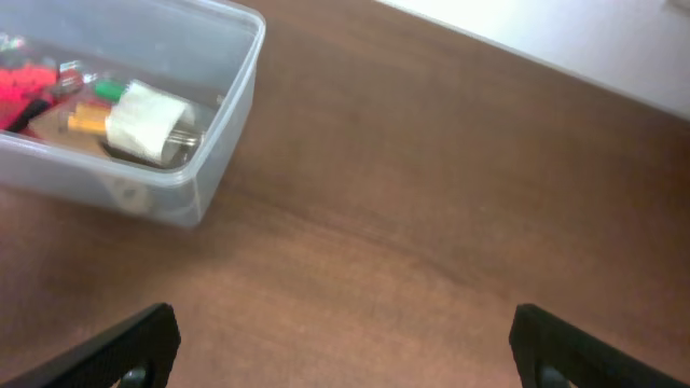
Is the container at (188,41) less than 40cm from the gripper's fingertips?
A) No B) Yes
B
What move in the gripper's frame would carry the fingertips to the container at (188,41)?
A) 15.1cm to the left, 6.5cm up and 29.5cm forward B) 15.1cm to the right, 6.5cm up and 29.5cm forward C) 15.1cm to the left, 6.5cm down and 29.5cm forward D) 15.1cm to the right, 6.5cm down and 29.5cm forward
A
